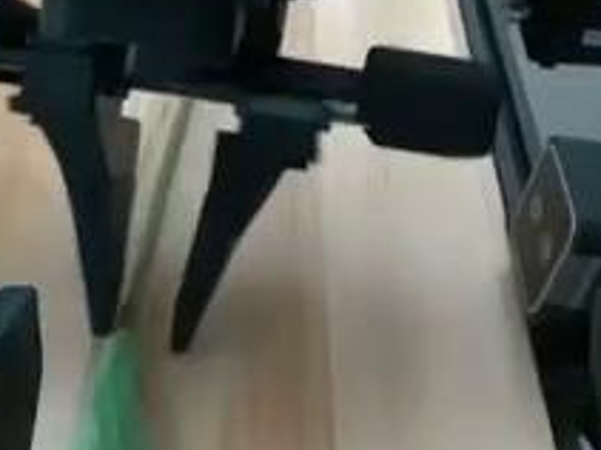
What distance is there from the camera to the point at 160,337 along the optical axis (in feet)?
0.976

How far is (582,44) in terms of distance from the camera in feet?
2.381

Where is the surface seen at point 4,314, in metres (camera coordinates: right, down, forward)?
(-0.031, 0.009, 0.095)

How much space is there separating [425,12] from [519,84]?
0.218ft

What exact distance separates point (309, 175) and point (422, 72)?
4.39 inches

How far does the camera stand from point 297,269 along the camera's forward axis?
322 millimetres

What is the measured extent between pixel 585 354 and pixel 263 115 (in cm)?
12.6

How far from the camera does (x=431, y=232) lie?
340mm

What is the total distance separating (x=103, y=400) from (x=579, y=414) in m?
0.141

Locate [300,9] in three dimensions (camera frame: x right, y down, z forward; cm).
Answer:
(-0.1, -10.5, 44.5)

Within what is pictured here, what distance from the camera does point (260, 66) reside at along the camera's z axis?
0.877ft

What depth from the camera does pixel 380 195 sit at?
13.87 inches

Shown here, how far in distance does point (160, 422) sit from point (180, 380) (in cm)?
1.6

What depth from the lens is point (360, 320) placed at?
30.9 centimetres

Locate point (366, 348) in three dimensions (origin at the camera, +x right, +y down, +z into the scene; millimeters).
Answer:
(20, 39, 300)

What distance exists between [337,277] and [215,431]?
2.94 inches

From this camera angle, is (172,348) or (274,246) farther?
(274,246)

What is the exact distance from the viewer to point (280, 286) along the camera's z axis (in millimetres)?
316

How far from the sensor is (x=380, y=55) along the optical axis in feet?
0.844
